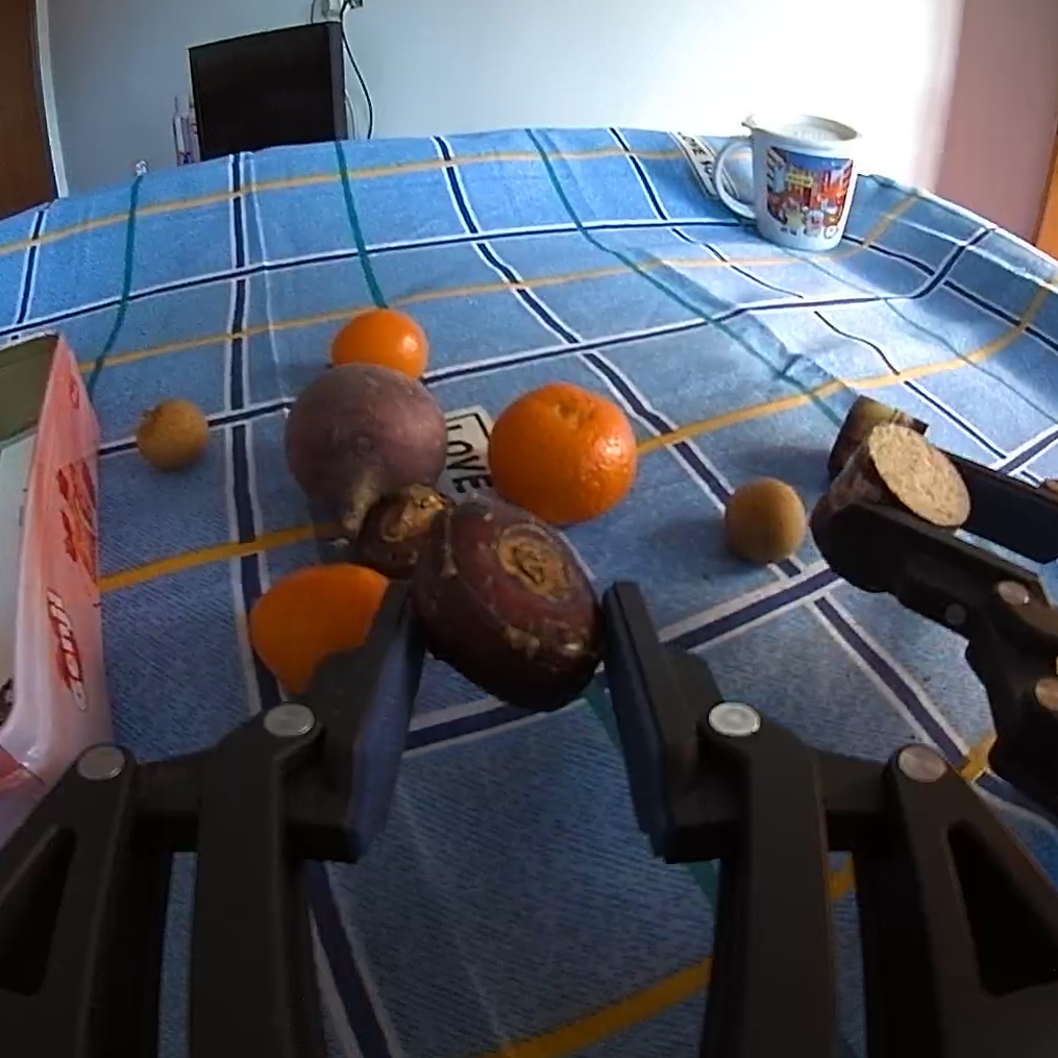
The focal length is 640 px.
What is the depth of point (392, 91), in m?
1.523
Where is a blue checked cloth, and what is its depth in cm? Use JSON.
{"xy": [509, 932], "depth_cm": 9.9}
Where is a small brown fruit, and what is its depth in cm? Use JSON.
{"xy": [764, 514], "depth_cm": 17.9}
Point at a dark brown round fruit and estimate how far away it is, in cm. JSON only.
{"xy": [503, 598], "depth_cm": 10.2}
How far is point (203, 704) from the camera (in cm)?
13.9
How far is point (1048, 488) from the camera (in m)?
0.123
